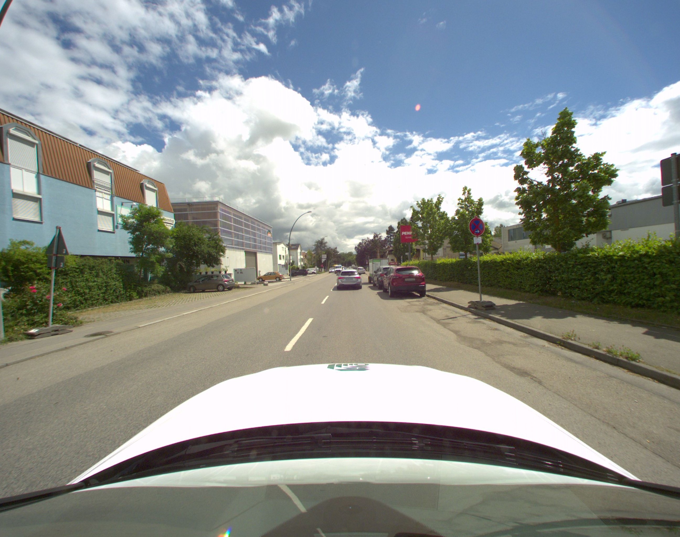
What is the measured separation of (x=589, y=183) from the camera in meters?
8.15

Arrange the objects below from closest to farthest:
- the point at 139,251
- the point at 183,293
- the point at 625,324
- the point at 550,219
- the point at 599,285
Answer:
the point at 625,324 → the point at 599,285 → the point at 550,219 → the point at 139,251 → the point at 183,293

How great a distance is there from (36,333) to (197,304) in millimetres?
6438

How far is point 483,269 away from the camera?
12.9 m

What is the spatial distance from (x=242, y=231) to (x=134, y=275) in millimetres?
28362

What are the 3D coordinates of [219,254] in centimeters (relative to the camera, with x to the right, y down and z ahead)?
(-1192, -119, 2431)

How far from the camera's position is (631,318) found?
18.8 ft

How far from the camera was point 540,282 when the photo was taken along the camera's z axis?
362 inches

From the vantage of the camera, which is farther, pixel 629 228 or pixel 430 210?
pixel 629 228

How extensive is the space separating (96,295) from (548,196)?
75.9ft

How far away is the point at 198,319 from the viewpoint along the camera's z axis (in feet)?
29.5

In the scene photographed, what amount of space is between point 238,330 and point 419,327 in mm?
4684

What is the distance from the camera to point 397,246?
41.5m

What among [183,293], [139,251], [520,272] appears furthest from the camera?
[183,293]

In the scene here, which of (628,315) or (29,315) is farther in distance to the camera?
(29,315)

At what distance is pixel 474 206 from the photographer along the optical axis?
50.0 feet

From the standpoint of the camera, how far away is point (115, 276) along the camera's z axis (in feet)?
55.1

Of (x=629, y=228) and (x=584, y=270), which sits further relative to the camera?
(x=629, y=228)

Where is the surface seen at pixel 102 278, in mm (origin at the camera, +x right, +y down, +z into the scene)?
(-15179, 728, 15929)

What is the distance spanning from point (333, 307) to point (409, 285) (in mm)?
4351

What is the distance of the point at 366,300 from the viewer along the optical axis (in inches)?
485

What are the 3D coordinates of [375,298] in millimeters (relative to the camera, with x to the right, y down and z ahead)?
(1554, 1564, 12951)

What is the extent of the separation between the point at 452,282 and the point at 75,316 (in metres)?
18.1
